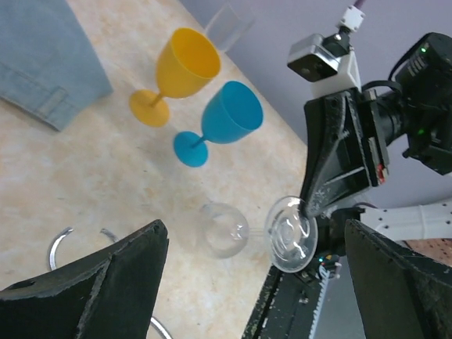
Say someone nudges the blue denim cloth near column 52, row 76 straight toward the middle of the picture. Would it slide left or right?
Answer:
right
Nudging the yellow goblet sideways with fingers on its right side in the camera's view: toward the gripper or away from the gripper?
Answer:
away from the gripper
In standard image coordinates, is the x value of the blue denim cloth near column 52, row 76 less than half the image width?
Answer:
yes
